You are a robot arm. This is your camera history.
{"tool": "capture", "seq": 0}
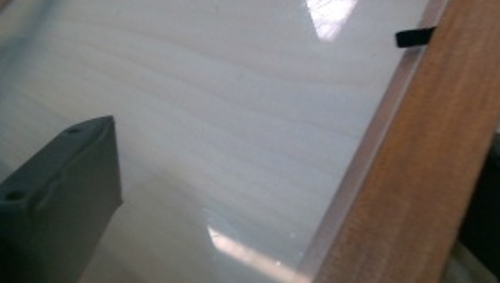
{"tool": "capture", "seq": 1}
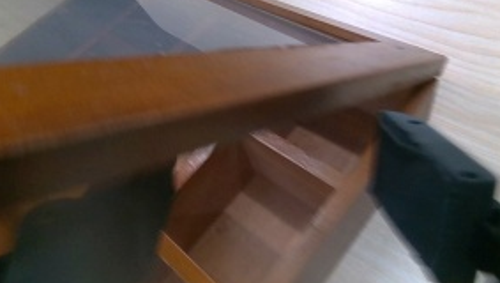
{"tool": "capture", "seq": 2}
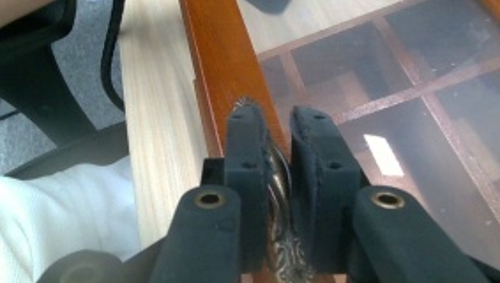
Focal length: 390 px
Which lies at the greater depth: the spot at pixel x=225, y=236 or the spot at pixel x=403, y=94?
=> the spot at pixel x=403, y=94
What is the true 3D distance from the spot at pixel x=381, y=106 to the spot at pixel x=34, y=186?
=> 355 millimetres
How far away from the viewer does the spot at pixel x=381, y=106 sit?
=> 186 millimetres
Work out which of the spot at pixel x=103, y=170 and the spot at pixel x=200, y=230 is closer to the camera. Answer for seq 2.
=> the spot at pixel x=200, y=230
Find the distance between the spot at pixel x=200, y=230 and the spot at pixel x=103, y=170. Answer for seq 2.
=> 353 millimetres
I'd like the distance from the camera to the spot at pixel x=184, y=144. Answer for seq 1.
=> 70 millimetres
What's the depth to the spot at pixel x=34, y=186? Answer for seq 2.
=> 391 millimetres
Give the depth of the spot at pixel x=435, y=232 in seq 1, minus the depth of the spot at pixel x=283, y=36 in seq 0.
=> -67 millimetres
